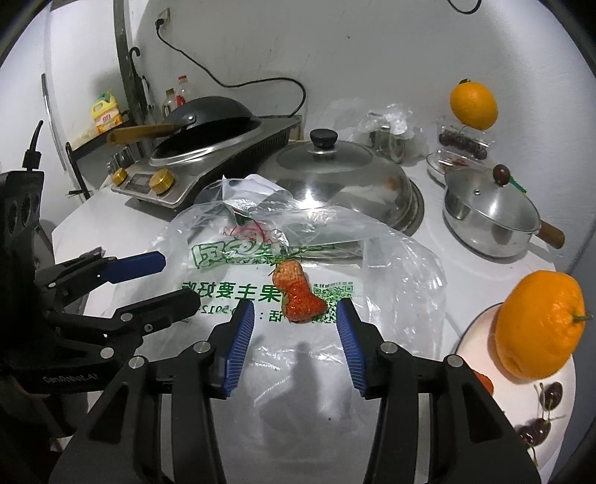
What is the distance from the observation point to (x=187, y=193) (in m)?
0.29

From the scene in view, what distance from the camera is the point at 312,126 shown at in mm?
585

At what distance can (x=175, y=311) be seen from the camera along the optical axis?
118mm

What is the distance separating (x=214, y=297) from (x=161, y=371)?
0.579ft

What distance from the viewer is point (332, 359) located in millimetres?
175

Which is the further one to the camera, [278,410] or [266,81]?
[266,81]

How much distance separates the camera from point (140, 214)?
1.343ft

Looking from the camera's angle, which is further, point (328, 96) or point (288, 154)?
point (328, 96)

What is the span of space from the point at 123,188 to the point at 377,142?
1.780ft

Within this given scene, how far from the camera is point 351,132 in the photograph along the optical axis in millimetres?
542

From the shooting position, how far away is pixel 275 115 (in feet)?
2.00

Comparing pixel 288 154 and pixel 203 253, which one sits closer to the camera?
pixel 203 253

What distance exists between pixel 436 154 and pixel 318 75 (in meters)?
0.35

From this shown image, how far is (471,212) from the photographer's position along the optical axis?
215mm

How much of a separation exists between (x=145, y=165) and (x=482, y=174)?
2.050 feet

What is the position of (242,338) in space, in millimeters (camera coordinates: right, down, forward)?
(-23, 42, 94)

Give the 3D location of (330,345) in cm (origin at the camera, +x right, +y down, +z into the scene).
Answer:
(3.2, 8.9, 18.5)

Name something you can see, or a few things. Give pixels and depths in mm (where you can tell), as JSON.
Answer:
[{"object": "clear plastic bag", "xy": [260, 298]}, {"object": "stove", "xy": [201, 137], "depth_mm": 430}, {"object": "white plate", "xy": [480, 328], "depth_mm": 146}, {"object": "small lidded pot", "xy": [491, 216], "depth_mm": 194}, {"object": "cherry box", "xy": [462, 143], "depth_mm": 315}, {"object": "partly hidden strawberry", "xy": [484, 379]}]
